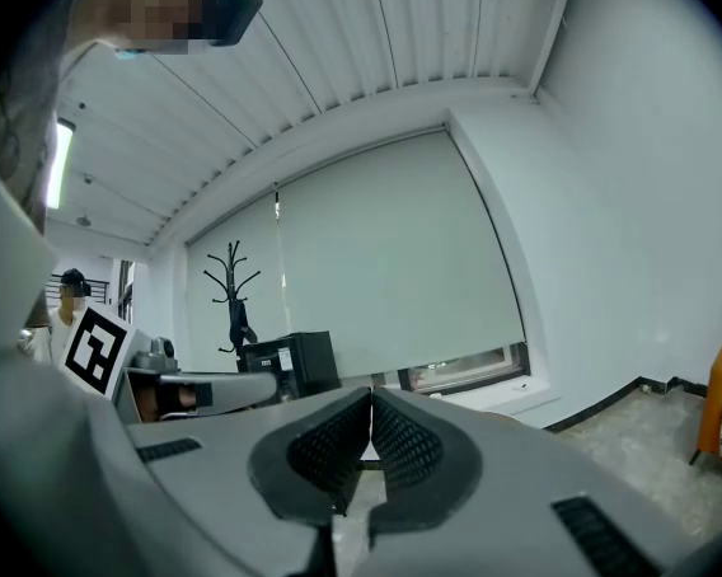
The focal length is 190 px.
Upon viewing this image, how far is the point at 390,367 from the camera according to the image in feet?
4.098

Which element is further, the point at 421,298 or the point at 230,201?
the point at 230,201

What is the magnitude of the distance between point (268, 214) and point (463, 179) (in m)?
1.766

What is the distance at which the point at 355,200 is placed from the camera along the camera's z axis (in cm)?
149.5

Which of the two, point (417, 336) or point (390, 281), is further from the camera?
point (390, 281)

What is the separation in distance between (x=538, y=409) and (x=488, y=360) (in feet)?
1.935

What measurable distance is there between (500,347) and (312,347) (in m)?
1.178

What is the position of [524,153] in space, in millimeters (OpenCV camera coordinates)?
(1158, -1009, 955)

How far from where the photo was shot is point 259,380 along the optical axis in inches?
5.99

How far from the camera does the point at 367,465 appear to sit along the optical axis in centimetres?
102.3

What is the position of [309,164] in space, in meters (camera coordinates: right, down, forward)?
(-0.511, -1.197, 1.678)

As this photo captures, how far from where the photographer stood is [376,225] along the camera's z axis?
1.412 m

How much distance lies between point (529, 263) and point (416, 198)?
0.903 m

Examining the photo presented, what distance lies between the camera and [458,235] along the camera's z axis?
4.028ft

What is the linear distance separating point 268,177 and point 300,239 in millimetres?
830

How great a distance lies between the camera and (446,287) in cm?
120.9

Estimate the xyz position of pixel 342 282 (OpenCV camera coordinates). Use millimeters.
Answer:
(-138, -43, 1432)

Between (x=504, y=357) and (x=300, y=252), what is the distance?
1932 mm

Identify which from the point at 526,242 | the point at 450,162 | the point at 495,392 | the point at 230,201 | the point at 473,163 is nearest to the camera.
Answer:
the point at 526,242

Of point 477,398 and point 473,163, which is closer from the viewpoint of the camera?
point 477,398

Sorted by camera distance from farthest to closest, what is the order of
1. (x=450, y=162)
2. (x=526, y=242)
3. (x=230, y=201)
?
(x=230, y=201), (x=450, y=162), (x=526, y=242)

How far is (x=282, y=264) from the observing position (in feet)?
5.330

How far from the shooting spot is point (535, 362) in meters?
0.920
